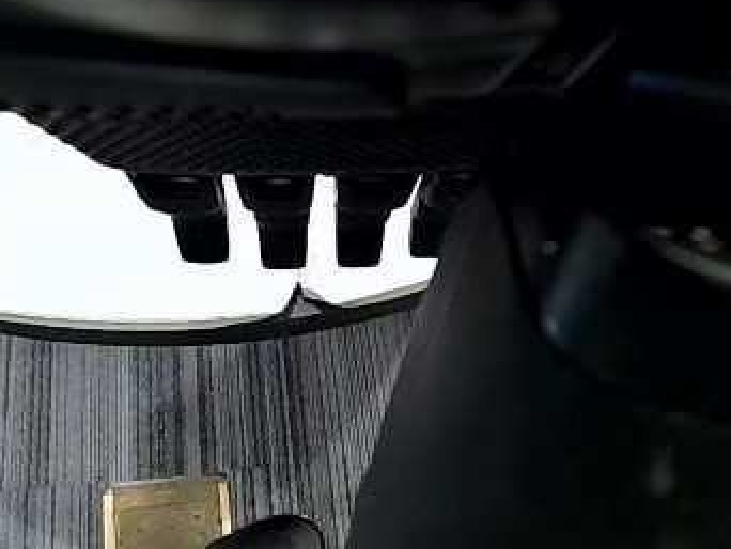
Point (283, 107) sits 6.5 centimetres from the camera.
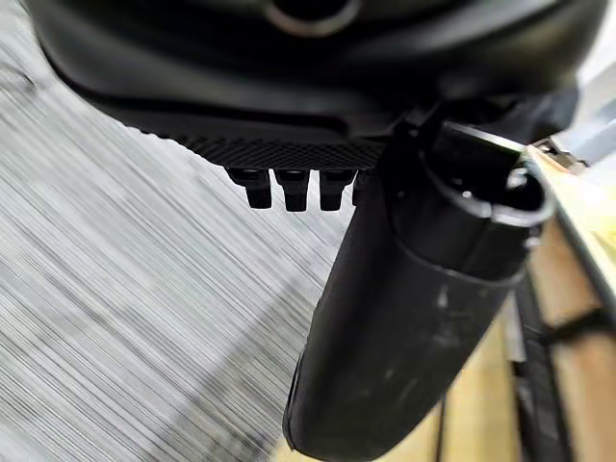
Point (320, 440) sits 8.7 centimetres from the camera.
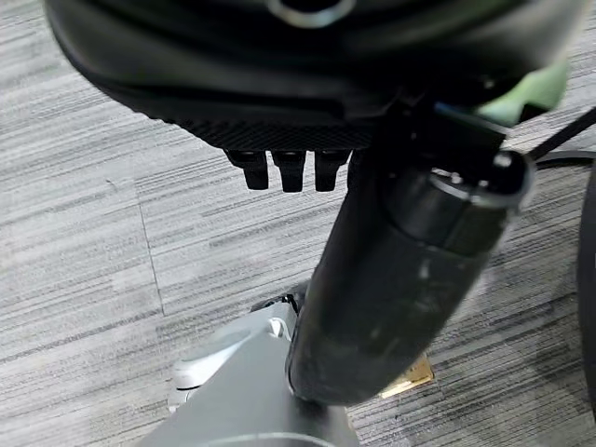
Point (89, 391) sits 55.7 centimetres from the camera.
